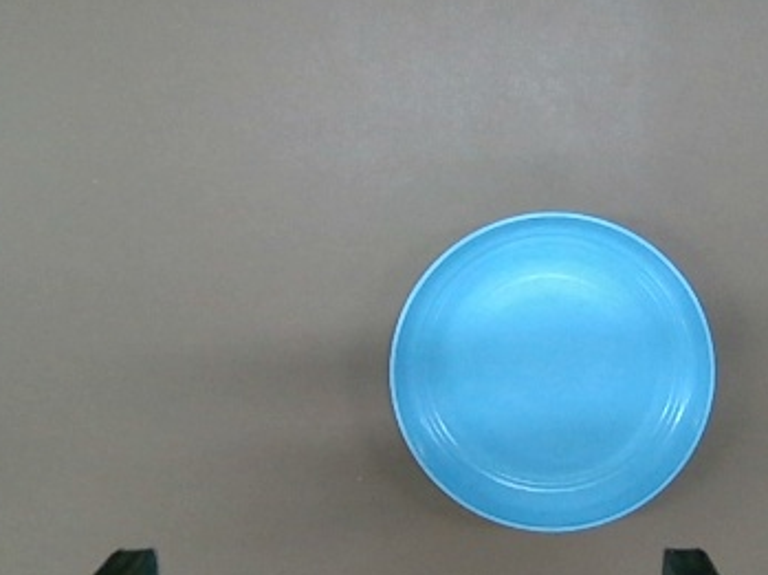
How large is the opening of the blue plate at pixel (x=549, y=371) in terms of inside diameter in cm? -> 19
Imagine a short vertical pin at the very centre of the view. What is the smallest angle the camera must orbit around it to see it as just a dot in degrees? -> 10
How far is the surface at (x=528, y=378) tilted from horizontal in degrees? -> 1
